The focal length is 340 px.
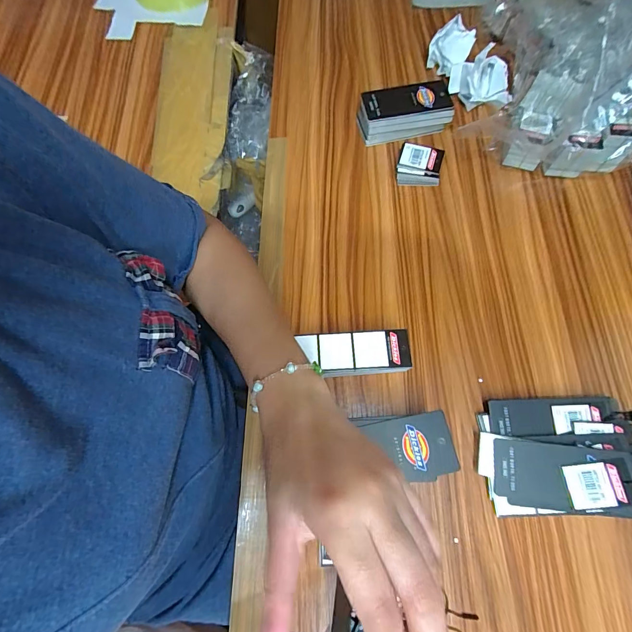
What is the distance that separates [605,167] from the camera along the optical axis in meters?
0.414

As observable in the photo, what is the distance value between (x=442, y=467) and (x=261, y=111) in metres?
0.558

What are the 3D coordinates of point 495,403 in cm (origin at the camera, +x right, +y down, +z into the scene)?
(17.5, 8.6, 33.1)

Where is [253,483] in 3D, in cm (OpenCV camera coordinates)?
(-6.0, 16.2, 32.2)

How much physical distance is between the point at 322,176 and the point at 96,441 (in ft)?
1.232

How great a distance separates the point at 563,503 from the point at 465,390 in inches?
4.67

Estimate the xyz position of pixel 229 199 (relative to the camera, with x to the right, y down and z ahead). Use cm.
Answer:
(-13.5, -18.0, 52.9)

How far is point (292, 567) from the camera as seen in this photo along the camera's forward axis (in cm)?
16.3

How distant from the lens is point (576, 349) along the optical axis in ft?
1.195

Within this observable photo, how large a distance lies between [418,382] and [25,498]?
1.024 feet

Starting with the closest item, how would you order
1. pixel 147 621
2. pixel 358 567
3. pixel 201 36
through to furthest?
pixel 358 567, pixel 147 621, pixel 201 36

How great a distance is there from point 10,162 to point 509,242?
0.447 m

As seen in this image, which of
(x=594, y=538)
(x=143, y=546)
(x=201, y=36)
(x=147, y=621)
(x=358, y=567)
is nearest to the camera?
(x=358, y=567)

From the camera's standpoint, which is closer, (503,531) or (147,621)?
(503,531)

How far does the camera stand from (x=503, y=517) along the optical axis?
302mm

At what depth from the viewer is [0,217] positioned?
150 millimetres

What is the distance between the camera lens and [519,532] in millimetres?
301

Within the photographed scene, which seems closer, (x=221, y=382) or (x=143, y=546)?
(x=143, y=546)

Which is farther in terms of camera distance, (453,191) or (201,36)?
(201,36)

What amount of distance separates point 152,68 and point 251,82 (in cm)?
15.1

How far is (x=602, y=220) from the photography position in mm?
414

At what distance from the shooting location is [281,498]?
17.8 centimetres

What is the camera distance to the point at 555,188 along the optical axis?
431 mm
